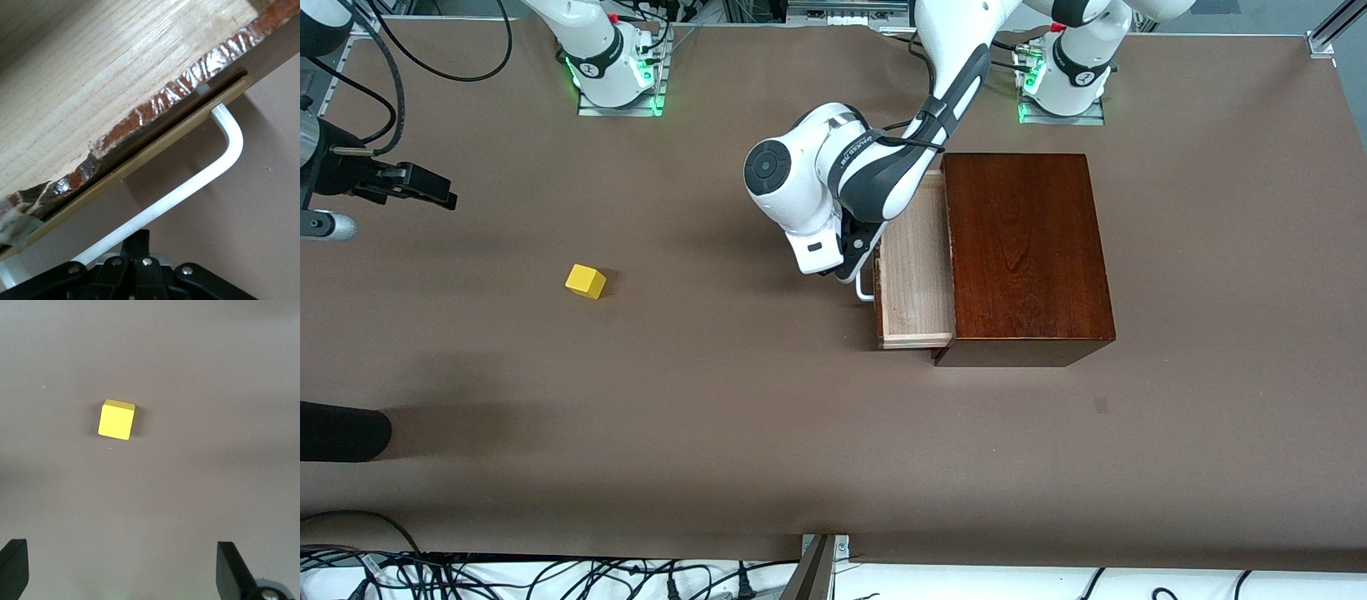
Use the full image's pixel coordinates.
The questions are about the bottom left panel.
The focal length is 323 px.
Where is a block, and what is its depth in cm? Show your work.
Location: (116, 419)
Edges: (113, 437), (119, 403)
Apparent size = sqrt((119 - 113)**2 + (437 - 403)**2) = 35 px
Physical size ~ 5.5 cm
Distance from the camera = focal length * physical size / apparent size = 323 * 5.5 / 35 = 50.8 cm
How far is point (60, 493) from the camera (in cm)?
59.1
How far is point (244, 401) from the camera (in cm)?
54.1
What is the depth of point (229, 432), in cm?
55.7
